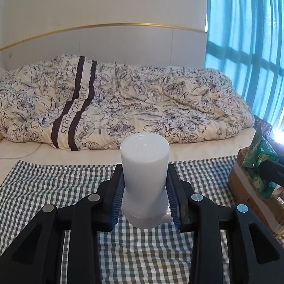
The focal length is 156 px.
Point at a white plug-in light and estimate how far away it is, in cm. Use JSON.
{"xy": [144, 178], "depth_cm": 9.3}
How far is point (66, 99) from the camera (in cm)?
78.8
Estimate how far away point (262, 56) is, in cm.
131.8
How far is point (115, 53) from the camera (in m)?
1.171
